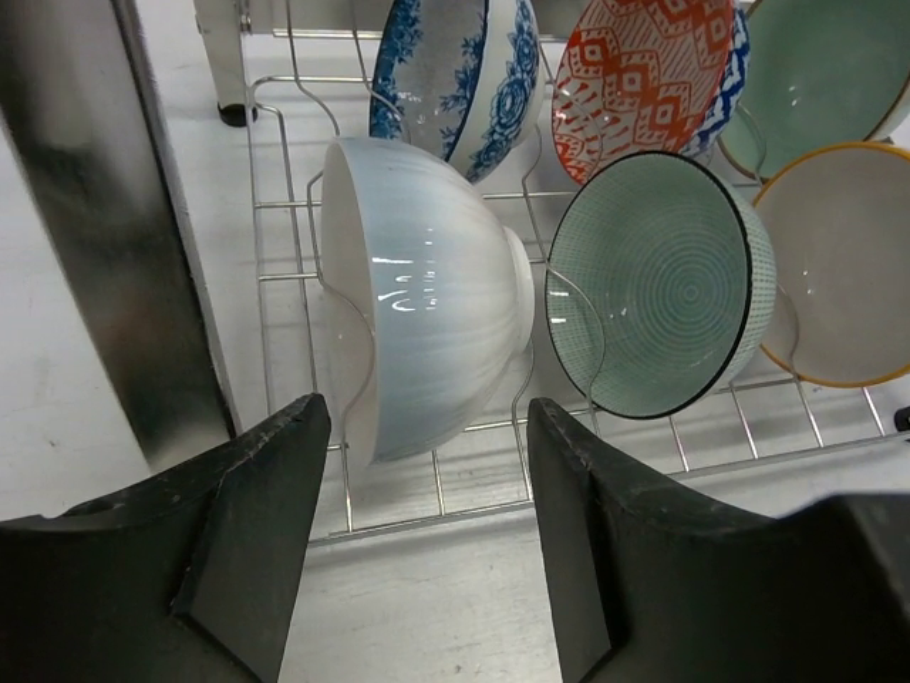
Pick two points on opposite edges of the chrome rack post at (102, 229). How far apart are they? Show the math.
True size: about 1.9 cm
Edges: (51, 242), (174, 212)
Size in the image = sqrt((174 - 51)^2 + (242 - 212)^2) = 127 px
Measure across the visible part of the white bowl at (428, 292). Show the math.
True size: about 9.4 cm
Edges: (416, 148), (442, 442)
Size in the image = sqrt((442 - 416)^2 + (442 - 148)^2) = 295 px
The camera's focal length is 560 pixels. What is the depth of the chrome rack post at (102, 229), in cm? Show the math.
Distance from the camera = focal length * true size / size in the image = 560 * 1.9 / 127 = 8.4 cm
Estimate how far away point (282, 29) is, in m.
0.375
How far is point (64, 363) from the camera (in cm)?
27.0
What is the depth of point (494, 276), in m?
0.171
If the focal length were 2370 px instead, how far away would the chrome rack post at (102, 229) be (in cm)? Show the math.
Distance from the camera = focal length * true size / size in the image = 2370 * 1.9 / 127 = 35.5 cm
